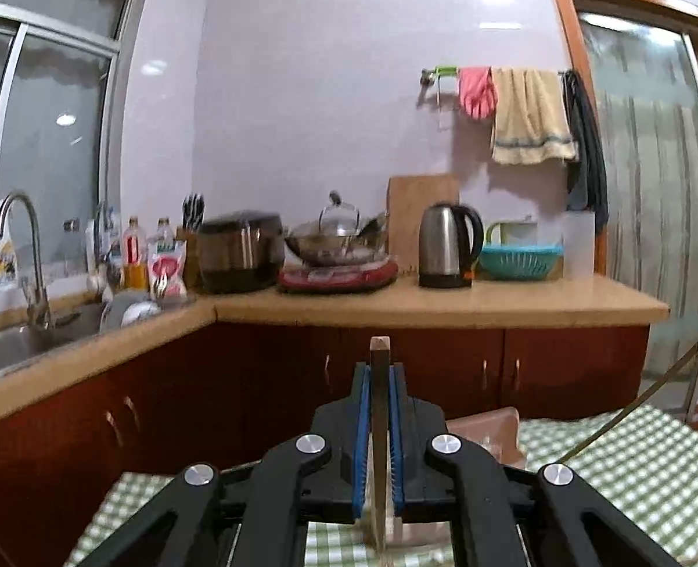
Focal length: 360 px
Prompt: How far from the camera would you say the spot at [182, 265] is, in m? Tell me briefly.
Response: 1.107m, roughly.

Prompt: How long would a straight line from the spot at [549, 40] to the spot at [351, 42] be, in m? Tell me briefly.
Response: Approximately 0.794m.

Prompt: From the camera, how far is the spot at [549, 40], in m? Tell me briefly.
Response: It's roughly 0.984m from the lens.

